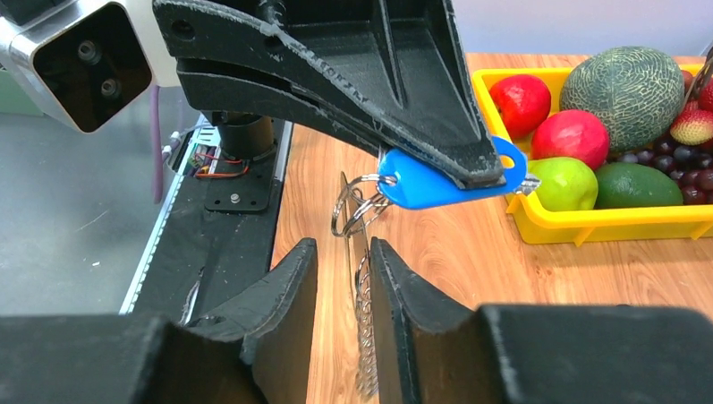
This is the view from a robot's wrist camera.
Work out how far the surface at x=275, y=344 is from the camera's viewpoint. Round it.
Around 0.07 m.
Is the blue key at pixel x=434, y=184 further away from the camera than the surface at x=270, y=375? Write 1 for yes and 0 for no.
1
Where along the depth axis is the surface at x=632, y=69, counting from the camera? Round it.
Around 0.41 m.
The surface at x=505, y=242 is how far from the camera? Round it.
Around 0.41 m.
